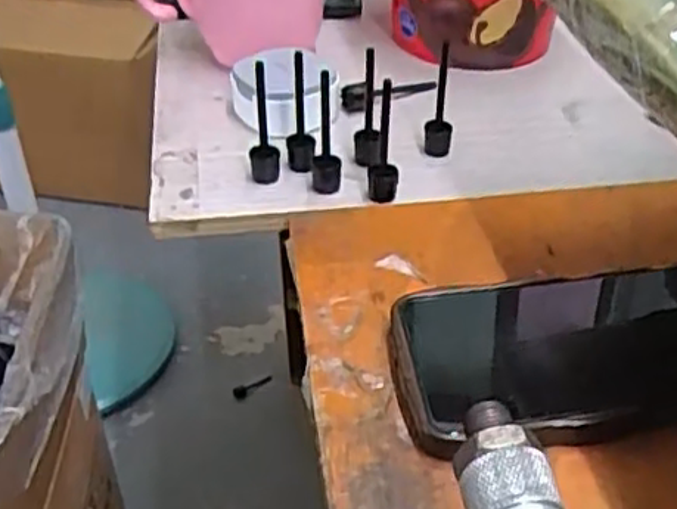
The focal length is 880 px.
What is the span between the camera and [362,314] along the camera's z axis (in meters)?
0.366

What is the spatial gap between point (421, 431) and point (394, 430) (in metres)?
0.012

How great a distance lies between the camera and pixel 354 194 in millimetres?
438

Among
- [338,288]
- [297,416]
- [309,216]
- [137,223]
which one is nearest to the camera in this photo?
[338,288]

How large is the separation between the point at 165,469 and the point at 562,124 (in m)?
0.898

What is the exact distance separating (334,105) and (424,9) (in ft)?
0.309

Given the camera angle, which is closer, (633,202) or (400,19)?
(633,202)

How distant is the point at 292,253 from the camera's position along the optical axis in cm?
40.2

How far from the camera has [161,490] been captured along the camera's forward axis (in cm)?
121.5

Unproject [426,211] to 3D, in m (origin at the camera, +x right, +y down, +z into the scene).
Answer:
(0.043, -0.021, 0.421)

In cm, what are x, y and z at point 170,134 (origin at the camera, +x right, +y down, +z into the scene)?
(-9.0, -6.5, 48.6)

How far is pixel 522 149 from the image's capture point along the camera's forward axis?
47.8 centimetres

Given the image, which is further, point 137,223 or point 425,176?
point 137,223

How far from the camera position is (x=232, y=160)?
0.459 meters

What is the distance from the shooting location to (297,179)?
45.1 cm

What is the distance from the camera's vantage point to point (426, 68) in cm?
52.7

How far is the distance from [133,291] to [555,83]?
3.242 feet

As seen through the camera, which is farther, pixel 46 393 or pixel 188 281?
pixel 188 281

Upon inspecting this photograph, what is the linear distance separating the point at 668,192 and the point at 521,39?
0.155m

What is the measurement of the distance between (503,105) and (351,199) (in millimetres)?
132

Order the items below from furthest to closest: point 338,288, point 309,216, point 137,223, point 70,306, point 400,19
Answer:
point 137,223 → point 70,306 → point 400,19 → point 309,216 → point 338,288

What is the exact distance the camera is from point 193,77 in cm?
53.6

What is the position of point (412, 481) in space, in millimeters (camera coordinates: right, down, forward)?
(25, 78, 301)
